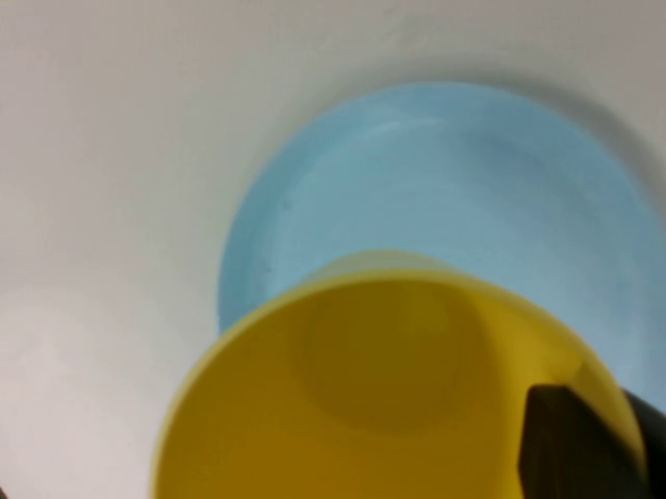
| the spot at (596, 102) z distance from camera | 29.3 cm |
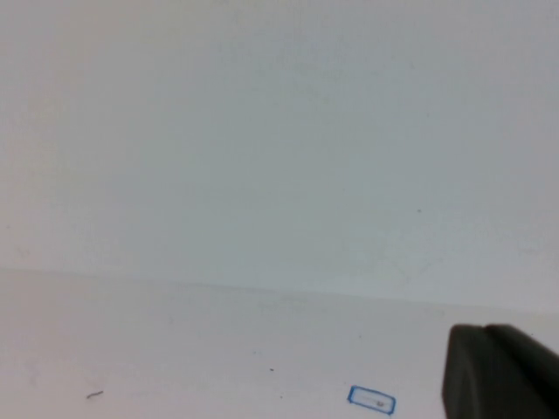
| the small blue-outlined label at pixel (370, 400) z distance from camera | 42.9 cm |
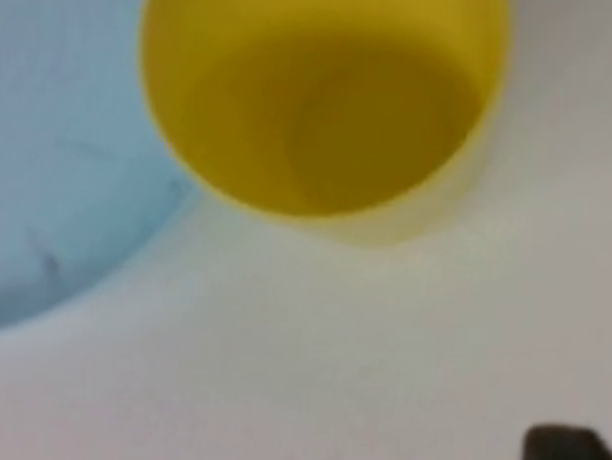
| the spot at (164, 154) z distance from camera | 35.7 cm |
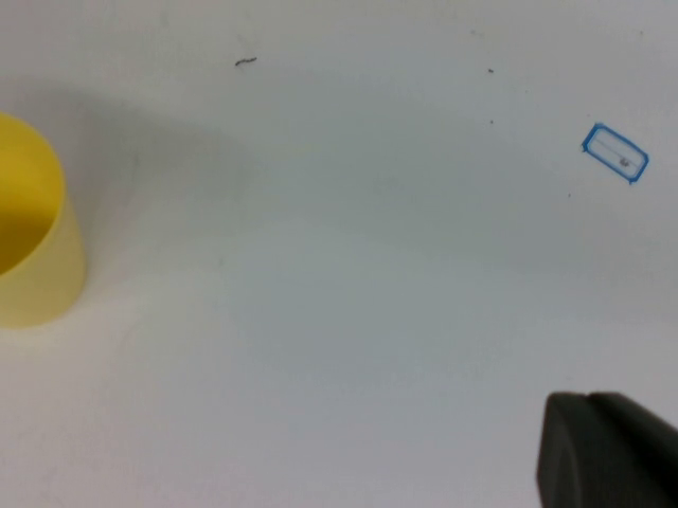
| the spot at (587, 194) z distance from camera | 38.0 cm |
